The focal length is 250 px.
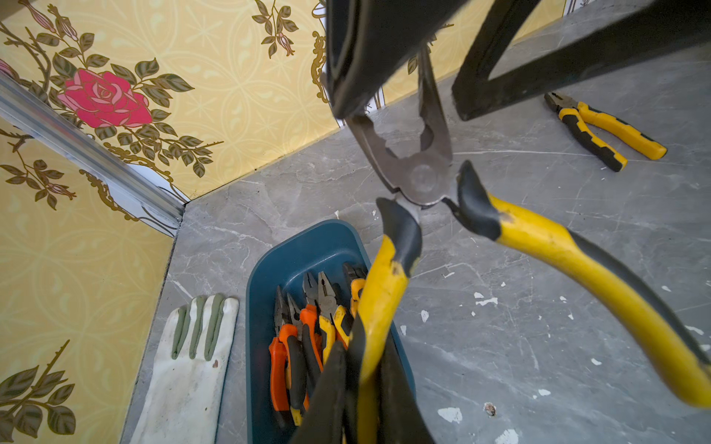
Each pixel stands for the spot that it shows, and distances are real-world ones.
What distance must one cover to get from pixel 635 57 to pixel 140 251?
71.7 cm

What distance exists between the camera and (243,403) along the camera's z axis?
31.3 cm

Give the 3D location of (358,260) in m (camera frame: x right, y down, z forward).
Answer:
(0.001, 0.064, 0.364)

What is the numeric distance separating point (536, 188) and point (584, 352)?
0.19 m

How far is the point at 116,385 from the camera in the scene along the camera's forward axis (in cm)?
41.0

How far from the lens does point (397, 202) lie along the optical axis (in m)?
0.08

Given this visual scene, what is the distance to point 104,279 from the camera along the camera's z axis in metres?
0.45

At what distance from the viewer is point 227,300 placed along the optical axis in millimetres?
394

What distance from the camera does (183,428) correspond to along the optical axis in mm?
314

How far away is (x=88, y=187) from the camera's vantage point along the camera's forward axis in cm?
48.3

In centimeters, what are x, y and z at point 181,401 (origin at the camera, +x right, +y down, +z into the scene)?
(-23.4, 23.3, 32.9)

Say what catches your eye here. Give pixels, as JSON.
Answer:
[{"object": "yellow pliers", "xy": [423, 181]}]

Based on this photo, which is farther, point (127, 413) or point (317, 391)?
point (127, 413)

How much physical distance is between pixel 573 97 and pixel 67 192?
2.885 ft

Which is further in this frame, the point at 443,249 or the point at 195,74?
the point at 195,74

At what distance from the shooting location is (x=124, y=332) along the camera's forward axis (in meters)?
0.45

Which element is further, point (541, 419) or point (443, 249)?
point (443, 249)

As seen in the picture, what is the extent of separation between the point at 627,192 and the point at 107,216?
2.777 ft
